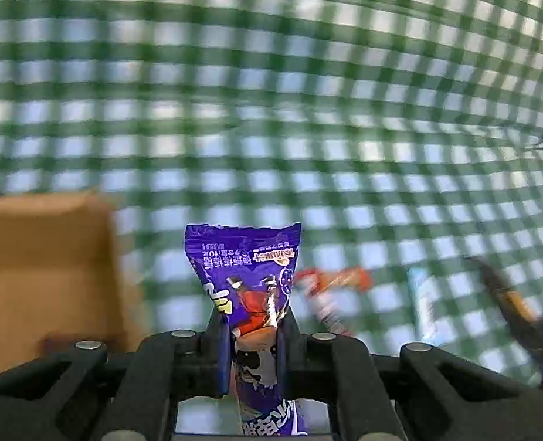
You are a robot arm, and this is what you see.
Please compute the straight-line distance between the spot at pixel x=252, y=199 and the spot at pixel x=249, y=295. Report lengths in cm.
My estimate is 40.5 cm.
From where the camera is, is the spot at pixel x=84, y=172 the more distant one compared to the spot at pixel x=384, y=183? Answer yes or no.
No
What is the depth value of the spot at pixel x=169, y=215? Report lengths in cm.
The depth is 49.0 cm.
